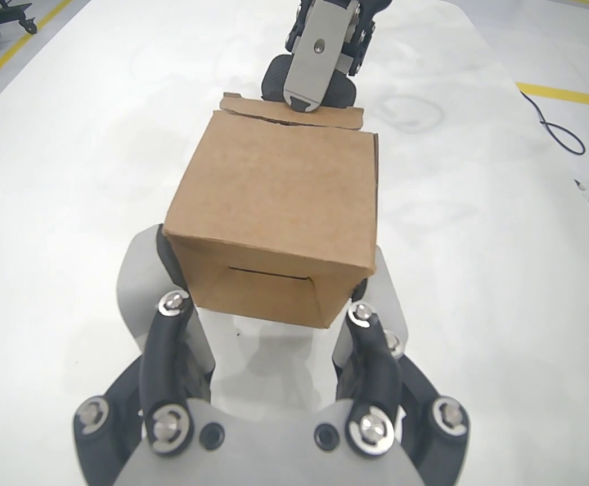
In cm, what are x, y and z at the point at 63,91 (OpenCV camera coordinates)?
(-24.7, -16.4, 25.8)

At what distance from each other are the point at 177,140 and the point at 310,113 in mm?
143

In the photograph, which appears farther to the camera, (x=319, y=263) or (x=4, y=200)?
(x=4, y=200)

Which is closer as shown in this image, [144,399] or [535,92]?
[144,399]

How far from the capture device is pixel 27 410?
124 millimetres

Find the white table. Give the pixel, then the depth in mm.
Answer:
(41, 170), 206 mm

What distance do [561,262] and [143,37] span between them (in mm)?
492

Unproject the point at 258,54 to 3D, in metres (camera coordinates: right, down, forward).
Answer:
(-0.041, -0.220, 0.308)

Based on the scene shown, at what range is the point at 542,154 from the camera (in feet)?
0.863

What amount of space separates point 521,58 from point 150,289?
2.238 metres

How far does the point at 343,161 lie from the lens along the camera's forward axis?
4.52 inches

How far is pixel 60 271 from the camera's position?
0.542 ft

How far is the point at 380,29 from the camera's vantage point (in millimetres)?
363

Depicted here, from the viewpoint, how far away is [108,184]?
204 millimetres

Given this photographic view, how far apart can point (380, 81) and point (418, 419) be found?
0.328 meters

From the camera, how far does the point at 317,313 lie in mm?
134

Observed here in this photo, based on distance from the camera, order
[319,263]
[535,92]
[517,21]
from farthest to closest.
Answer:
[517,21]
[535,92]
[319,263]

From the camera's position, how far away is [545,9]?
1.917 metres

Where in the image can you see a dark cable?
(553, 128)
